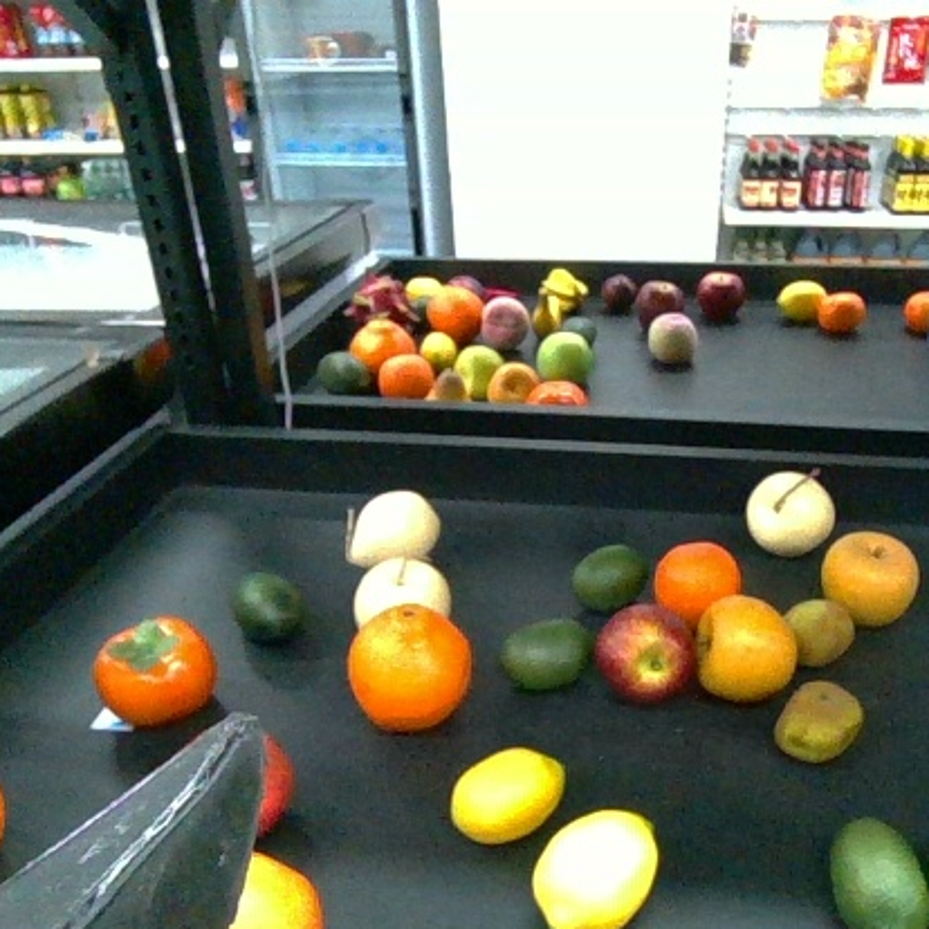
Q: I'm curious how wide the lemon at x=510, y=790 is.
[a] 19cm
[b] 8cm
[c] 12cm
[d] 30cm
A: [b]
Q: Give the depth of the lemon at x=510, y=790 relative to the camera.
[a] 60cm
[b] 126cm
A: [a]
